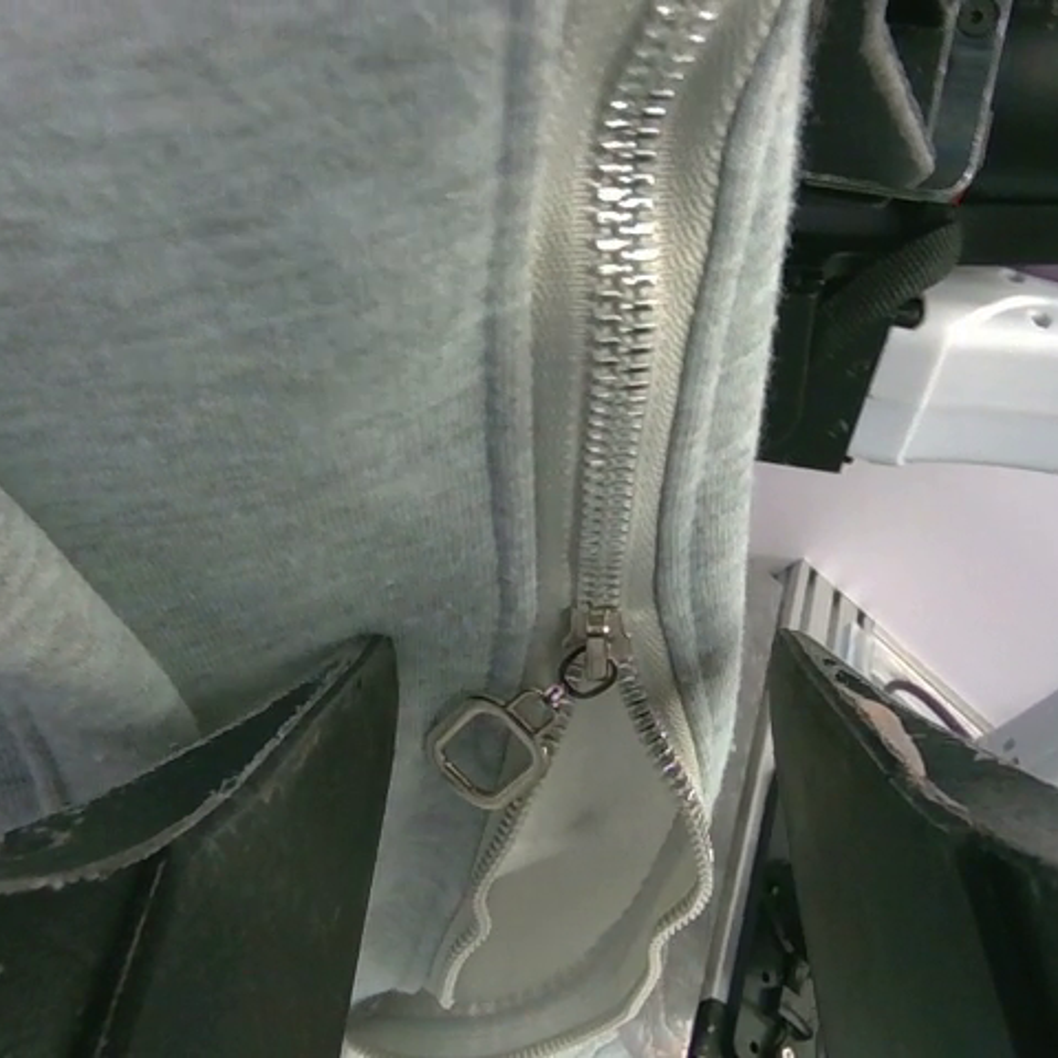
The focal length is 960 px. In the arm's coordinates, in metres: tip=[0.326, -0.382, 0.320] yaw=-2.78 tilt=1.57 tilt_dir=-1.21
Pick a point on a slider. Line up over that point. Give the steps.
Slider: pixel (591, 649)
Going straight down, the gripper lands at: (580, 650)
Offset right in the picture ≈ -0.006 m
Offset up in the picture ≈ -0.006 m
Picture right, in the arm's axes = (cos(yaw), sin(yaw)) = (cos(-2.78), sin(-2.78)) = (-0.935, -0.354)
Picture up, in the arm's axes = (-sin(yaw), cos(yaw)) = (0.354, -0.935)
Move = offset right × picture right + offset up × picture up = -0.006 × (-0.935, -0.354) + (-0.006) × (0.354, -0.935) = (0.003, 0.008) m
New position = tip + move = (0.326, -0.382) + (0.003, 0.008) = (0.329, -0.374) m
Distance to move = √(0.003² + 0.008²) = 0.009 m
Lined up already (within 0.02 m)? 0.009 < 0.02, so yes
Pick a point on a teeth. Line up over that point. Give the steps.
Teeth: pixel (627, 289)
Going straight down, the gripper lands at: (580, 650)
Offset right in the picture ≈ -0.032 m (measured parallel to the ground, though from here the point appears right of the landing spot)
Offset up in the picture ≈ 0.006 m
Picture right, in the arm's axes = (cos(yaw), sin(yaw)) = (cos(-2.78), sin(-2.78)) = (-0.935, -0.354)
Picture up, in the arm's axes = (-sin(yaw), cos(yaw)) = (0.354, -0.935)
Move = offset right × picture right + offset up × picture up = -0.032 × (-0.935, -0.354) + 0.006 × (0.354, -0.935) = (0.032, 0.006) m
New position = tip + move = (0.326, -0.382) + (0.032, 0.006) = (0.358, -0.376) m
Distance to move = √(0.032² + 0.006²) = 0.033 m
Lined up already (within 0.02 m)? 0.033 ≥ 0.02, so no
